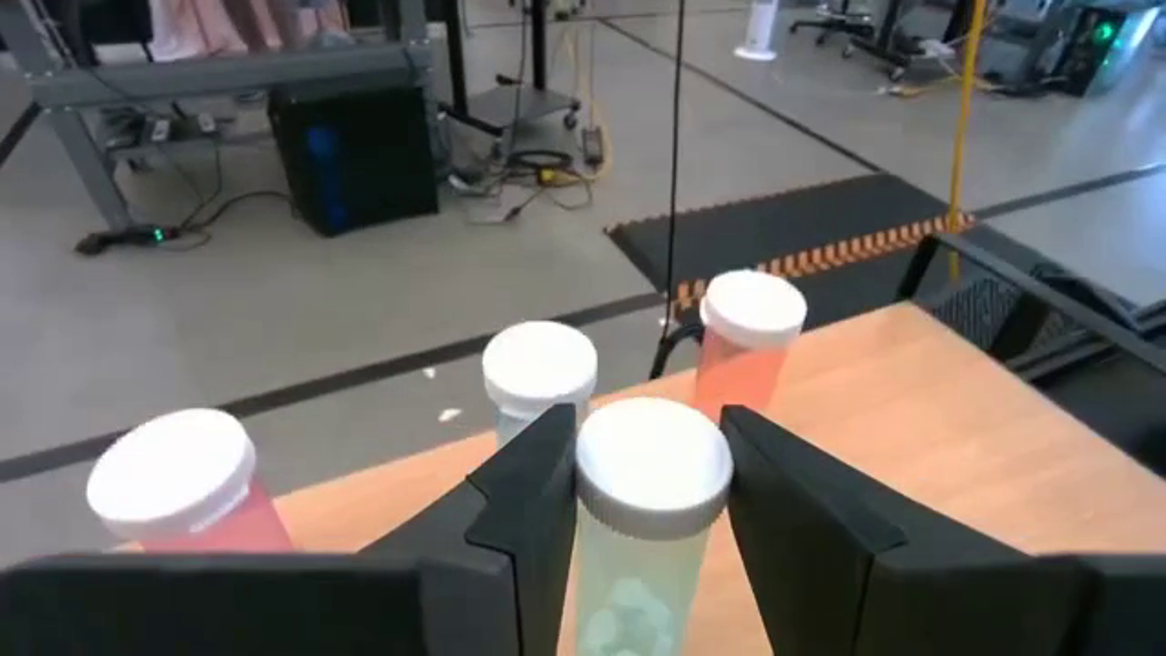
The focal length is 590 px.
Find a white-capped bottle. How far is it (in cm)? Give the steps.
Pixel: (540, 367)
Opposite edges: (485, 390), (597, 365)
Size in pixels = sqrt((597 - 485)**2 + (390 - 365)**2) = 115 px
Actual size ~ 2.6 cm
Distance = focal length * actual size / size in pixels = 590 * 2.6 / 115 = 13.3 cm
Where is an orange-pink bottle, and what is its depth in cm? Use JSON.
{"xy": [747, 338], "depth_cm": 15.2}
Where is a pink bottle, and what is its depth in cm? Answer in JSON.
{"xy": [183, 483], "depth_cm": 10.8}
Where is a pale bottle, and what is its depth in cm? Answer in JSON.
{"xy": [636, 529], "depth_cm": 9.3}
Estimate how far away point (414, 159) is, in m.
2.117
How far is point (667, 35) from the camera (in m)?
4.179
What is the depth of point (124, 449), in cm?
11.2
